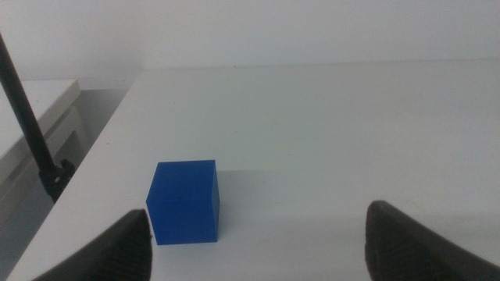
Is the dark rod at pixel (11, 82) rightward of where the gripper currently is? no
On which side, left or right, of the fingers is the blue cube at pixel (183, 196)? I'm going with left.
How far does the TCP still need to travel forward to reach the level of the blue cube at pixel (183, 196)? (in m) That'd be 0.136 metres.
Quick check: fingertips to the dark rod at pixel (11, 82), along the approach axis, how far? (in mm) 277 millimetres forward.
